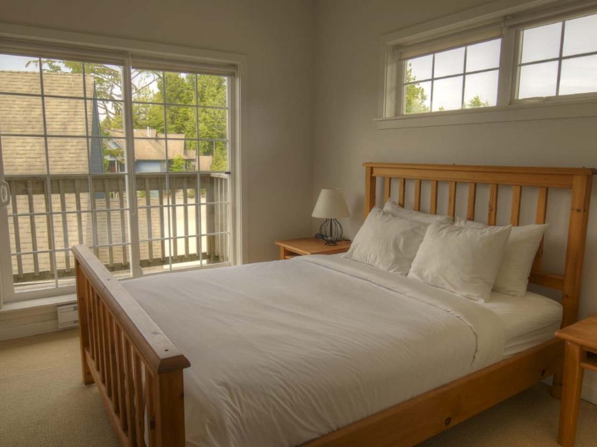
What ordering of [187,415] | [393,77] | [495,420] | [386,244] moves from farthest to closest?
1. [393,77]
2. [386,244]
3. [495,420]
4. [187,415]

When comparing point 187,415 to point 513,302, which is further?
point 513,302

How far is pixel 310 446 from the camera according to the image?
1472 millimetres

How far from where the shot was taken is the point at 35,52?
3.01m

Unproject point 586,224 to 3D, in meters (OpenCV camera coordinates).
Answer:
(1.49, 0.01, 2.34)

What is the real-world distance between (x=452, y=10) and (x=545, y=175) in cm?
126

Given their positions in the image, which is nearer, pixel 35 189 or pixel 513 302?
pixel 513 302

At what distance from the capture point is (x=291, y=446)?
146cm

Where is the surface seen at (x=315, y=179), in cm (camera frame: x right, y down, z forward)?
(16, -42, 426)

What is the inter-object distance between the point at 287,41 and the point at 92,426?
3280 millimetres

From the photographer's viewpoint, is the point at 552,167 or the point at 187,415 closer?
the point at 187,415

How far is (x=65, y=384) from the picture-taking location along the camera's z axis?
2538 mm

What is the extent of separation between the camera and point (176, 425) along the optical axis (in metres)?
1.17

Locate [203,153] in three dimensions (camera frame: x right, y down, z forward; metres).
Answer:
(-0.81, -0.60, 3.79)

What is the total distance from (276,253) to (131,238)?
4.30 feet

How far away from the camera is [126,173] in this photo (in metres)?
3.44

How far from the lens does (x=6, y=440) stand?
6.71ft

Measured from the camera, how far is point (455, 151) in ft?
9.76

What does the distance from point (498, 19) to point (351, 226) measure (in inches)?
74.0

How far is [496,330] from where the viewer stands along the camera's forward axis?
2.05m

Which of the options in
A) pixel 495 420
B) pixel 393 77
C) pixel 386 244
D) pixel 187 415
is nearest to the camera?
pixel 187 415

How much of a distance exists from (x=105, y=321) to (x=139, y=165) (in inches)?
73.3

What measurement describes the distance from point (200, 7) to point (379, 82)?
1518mm
